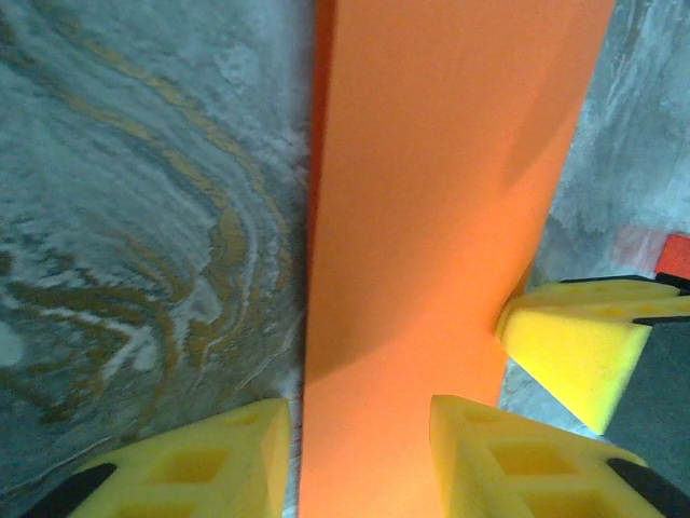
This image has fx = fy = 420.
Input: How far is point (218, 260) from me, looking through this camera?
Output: 7.1 cm.
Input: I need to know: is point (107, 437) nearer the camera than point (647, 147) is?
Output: Yes.
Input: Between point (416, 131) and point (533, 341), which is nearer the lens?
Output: Point (416, 131).
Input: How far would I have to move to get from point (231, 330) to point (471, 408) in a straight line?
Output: 4.8 cm.
